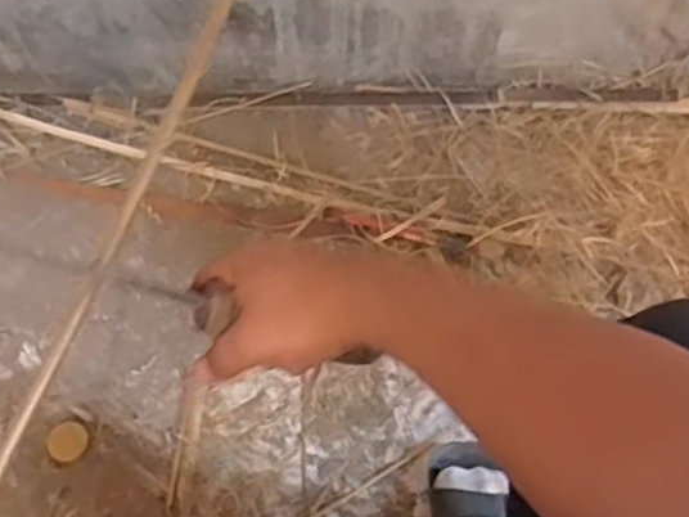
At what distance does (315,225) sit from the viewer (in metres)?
0.92

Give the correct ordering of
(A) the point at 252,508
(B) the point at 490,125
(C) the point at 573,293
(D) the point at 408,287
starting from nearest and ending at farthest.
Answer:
(D) the point at 408,287
(A) the point at 252,508
(C) the point at 573,293
(B) the point at 490,125

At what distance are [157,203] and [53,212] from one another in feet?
0.37

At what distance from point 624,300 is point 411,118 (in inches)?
12.70

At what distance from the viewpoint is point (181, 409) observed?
2.721ft

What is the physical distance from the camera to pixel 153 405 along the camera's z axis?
0.83m

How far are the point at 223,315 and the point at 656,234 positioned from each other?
0.59 metres

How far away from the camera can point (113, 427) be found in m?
0.82

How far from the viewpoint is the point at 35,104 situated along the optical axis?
38.69 inches

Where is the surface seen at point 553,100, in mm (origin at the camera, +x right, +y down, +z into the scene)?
(249, -188, 972)

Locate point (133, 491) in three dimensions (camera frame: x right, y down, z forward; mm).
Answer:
(-203, 225, 793)

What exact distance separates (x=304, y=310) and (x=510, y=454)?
12.8cm

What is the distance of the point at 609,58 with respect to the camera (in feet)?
3.15

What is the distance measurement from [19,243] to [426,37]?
505mm

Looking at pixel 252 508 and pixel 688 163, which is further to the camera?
pixel 688 163

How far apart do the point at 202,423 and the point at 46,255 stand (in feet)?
0.85

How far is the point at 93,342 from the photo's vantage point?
86.6cm

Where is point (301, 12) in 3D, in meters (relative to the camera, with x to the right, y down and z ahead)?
(-0.046, -0.266, 0.897)

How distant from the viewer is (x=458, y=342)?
0.38 m

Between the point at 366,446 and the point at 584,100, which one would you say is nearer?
the point at 366,446

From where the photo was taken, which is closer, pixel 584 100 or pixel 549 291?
pixel 549 291

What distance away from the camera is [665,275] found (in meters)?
0.87

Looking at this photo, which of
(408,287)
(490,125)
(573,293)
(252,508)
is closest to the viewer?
(408,287)
